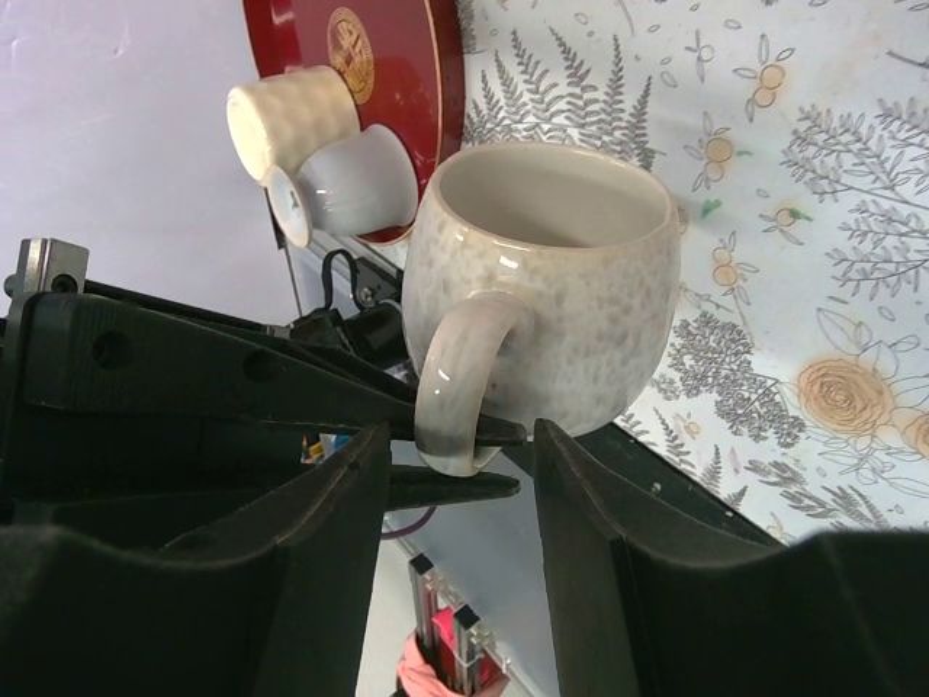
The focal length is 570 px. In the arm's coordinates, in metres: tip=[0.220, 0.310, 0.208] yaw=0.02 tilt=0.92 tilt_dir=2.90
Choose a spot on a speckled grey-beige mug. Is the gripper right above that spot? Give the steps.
Speckled grey-beige mug: pixel (552, 291)
Going straight down, the gripper lands at: (459, 428)
Offset right in the picture ≈ -0.005 m (measured parallel to the ground, though from here the point appears right of the landing spot)
Offset up in the picture ≈ 0.025 m
Picture right, in the arm's axes = (cos(yaw), sin(yaw)) = (cos(0.02), sin(0.02)) = (1.000, 0.020)
Picture up, in the arm's axes = (-sin(yaw), cos(yaw)) = (-0.020, 1.000)
Move = offset right · picture right + offset up · picture up = -0.005 · (1.000, 0.020) + 0.025 · (-0.020, 1.000) = (-0.005, 0.025) m
Target = tip + move = (0.220, 0.310) + (-0.005, 0.025) = (0.215, 0.335) m
Length of the move = √((-0.005)² + 0.025²) = 0.025 m
Lined up (within 0.02 m)? 0.025 ≥ 0.02, so no
